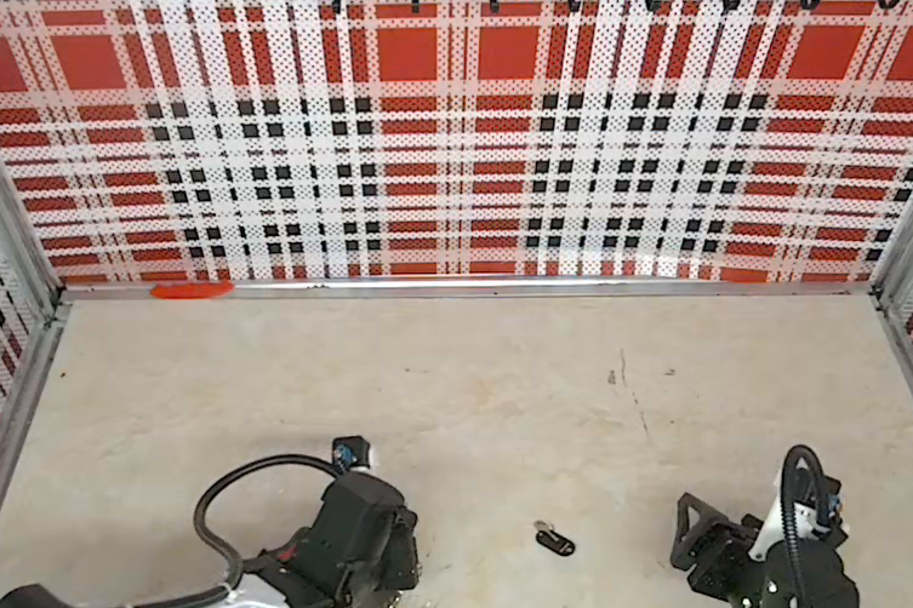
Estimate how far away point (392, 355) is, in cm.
117.3
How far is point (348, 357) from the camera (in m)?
1.163
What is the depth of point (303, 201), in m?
1.195
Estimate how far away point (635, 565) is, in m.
0.969
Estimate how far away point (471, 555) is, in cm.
97.3
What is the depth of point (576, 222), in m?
1.239
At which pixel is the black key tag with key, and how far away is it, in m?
(548, 535), 0.989 m
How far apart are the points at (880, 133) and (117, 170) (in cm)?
96.7
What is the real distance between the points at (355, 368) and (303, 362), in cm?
6.8
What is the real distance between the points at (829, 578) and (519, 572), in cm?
37.3
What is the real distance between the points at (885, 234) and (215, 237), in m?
0.925
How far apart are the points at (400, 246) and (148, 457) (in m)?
0.464
